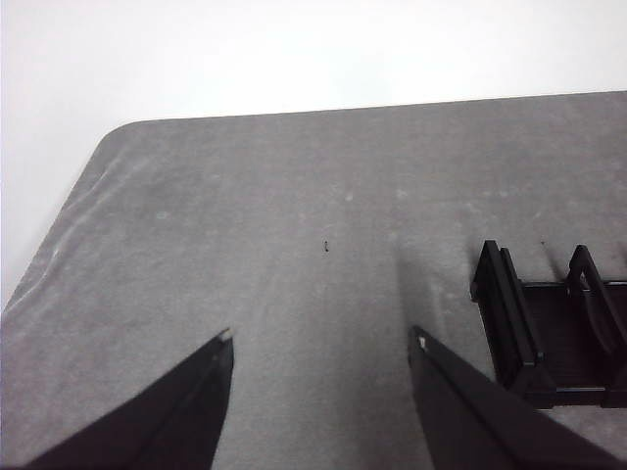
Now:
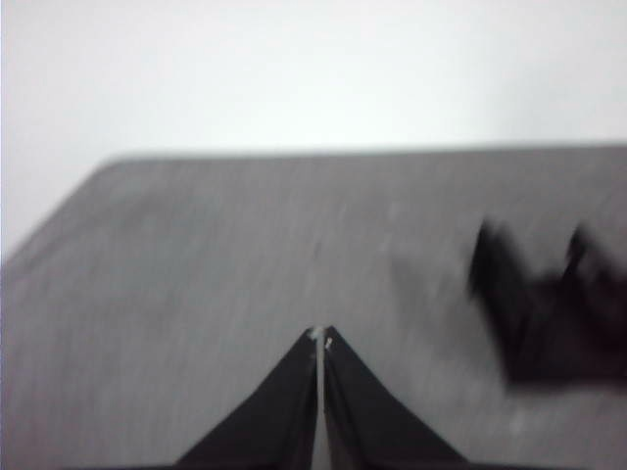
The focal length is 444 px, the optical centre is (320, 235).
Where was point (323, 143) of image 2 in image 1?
[330, 104]
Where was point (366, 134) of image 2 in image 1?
[375, 93]
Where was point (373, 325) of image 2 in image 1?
[380, 333]
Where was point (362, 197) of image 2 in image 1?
[371, 175]
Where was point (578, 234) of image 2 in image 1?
[579, 251]
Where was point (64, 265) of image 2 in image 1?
[86, 266]
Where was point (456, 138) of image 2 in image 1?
[469, 94]
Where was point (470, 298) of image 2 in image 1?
[473, 300]
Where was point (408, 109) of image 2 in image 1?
[419, 66]
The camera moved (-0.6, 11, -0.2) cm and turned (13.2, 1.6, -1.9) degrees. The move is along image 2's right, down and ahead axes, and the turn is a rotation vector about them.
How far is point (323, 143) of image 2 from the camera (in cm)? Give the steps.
Same point in image 1: (330, 104)
Lens distortion: small
With the camera's turn undone = (330, 104) rotated by (-13.2, -1.6, 1.9) degrees = (320, 210)
Shift in y = 210 - 143 = 67 px
Pixels from centre = 210 - 235 = -25 px
Depth = (focal length * move down - pixels from centre * move ahead) / shift = (444 * 11 - (-25) * (-0.2)) / 67 = (4884 - 5) / 67 = 4879 / 67 = 72.8 cm
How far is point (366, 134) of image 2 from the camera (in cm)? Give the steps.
Same point in image 1: (375, 93)
Lens distortion: small
With the camera's turn undone = (375, 93) rotated by (-13.2, -1.6, 1.9) degrees = (363, 202)
Shift in y = 202 - 134 = 68 px
Pixels from centre = 202 - 235 = -33 px
Depth = (focal length * move down - pixels from centre * move ahead) / shift = (444 * 11 - (-33) * (-0.2)) / 68 = (4884 - 6.6) / 68 = 4877.4 / 68 = 71.7 cm
